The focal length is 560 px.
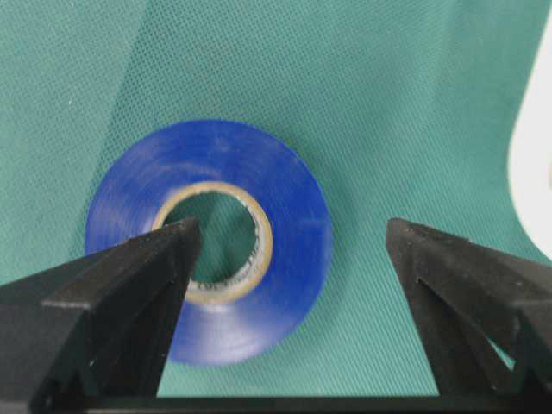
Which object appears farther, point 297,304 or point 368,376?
point 368,376

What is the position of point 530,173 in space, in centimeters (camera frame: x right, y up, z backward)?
(7.5, 1.2, -16.4)

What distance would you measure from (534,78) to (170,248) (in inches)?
4.49

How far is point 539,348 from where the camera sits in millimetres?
78

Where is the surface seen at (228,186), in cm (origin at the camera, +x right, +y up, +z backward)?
(-1.4, 0.9, -17.6)

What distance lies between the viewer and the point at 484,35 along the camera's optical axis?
20.4cm

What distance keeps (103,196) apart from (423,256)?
0.10 m

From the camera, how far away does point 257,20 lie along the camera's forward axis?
191 millimetres

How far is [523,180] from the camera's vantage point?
0.537 ft

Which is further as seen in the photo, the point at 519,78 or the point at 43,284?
the point at 519,78

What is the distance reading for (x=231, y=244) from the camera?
0.19 metres

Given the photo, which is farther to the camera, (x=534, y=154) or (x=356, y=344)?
(x=356, y=344)

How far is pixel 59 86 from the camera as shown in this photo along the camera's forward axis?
0.599ft

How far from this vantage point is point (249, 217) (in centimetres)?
19.4

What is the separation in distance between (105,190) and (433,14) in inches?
5.11

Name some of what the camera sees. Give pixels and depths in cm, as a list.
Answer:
- blue tape [288,259]: 18.0 cm

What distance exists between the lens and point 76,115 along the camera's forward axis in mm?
184

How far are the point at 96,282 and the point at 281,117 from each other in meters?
0.11
